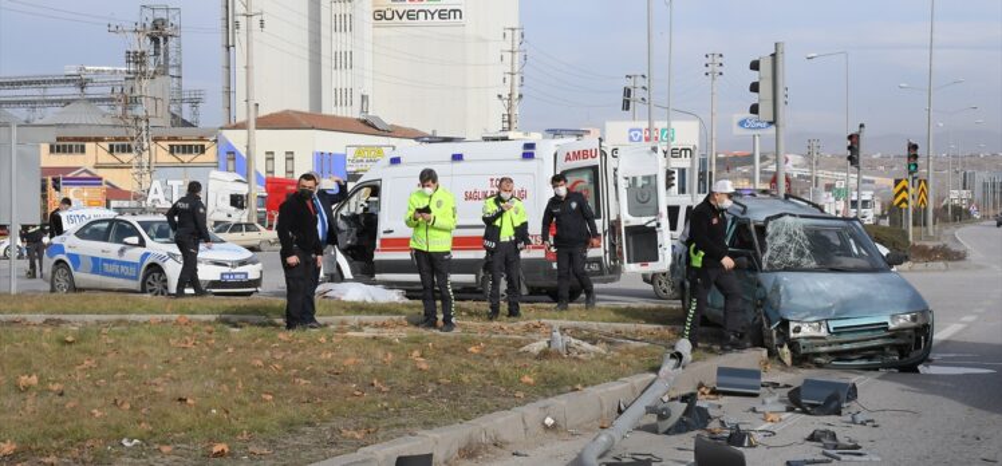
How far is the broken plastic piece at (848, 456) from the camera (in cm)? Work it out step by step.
Edges: (824, 455), (877, 455)
Actual size ≈ 34.4 cm
Size in the image = 877 − 824 = 53 px
Focal length ≈ 1250 px
Distance from the camera = focal length × actual size ÷ size in the image = 1250 × 34.4 ÷ 53 = 811.3 cm
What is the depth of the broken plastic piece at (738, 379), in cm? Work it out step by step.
Edges: (715, 379), (762, 383)
Actual size ≈ 41.1 cm
Size in the image = √((762 − 715)² + (383 − 379)²) = 47 px
Distance from the camera = focal length × actual size ÷ size in the image = 1250 × 41.1 ÷ 47 = 1093.1 cm
